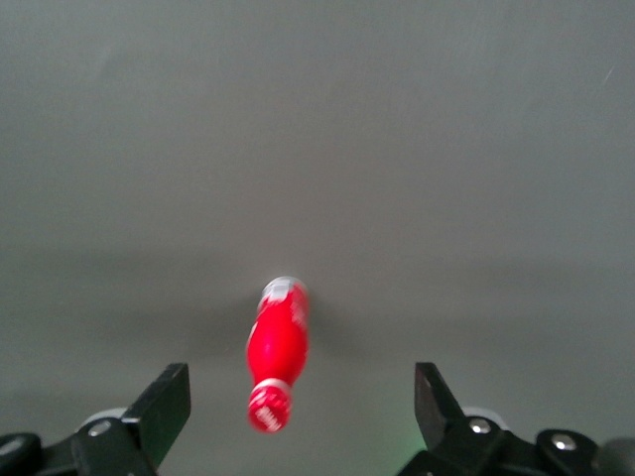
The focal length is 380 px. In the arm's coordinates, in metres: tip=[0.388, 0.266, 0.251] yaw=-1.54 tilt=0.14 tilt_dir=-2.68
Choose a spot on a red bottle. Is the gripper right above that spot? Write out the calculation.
Red bottle: pixel (279, 337)
Where the gripper would land: (298, 226)
Error right in the image ≈ -0.019 m
Error up in the image ≈ -0.067 m
Image right, in the arm's axes = (cos(yaw), sin(yaw)) = (cos(-1.54), sin(-1.54)) = (0.031, -1.000)
Image up, in the arm's axes = (-sin(yaw), cos(yaw)) = (1.000, 0.031)
Move = error right × image right + error up × image up = -0.019 × (0.031, -1.000) + (-0.067) × (1.000, 0.031) = (-0.068, 0.017) m
Target = tip + move = (0.388, 0.266) + (-0.068, 0.017) = (0.320, 0.283) m
Distance to move = √((-0.068)² + 0.017²) = 0.070 m
Lined up (within 0.02 m)? 0.070 ≥ 0.02, so no
